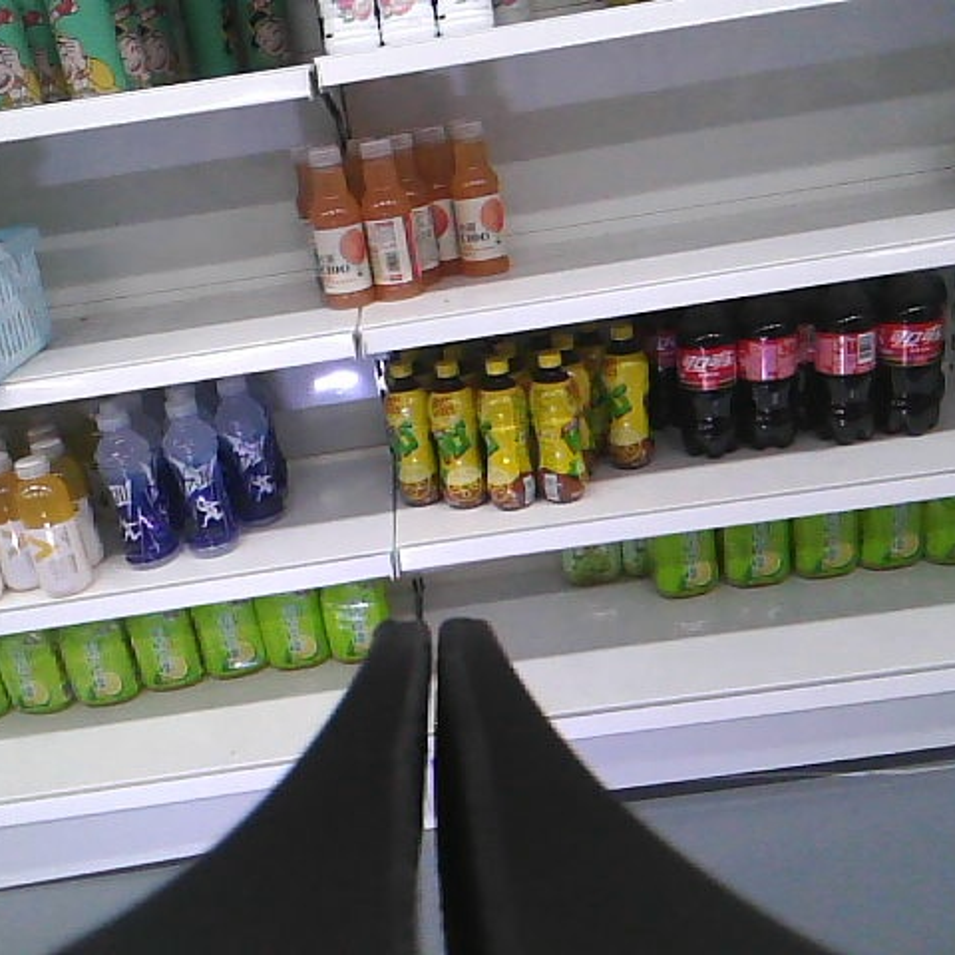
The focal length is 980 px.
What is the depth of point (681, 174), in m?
1.443
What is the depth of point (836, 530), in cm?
130.4
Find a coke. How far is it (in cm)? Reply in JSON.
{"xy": [705, 337], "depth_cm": 131.8}
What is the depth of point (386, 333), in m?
1.159
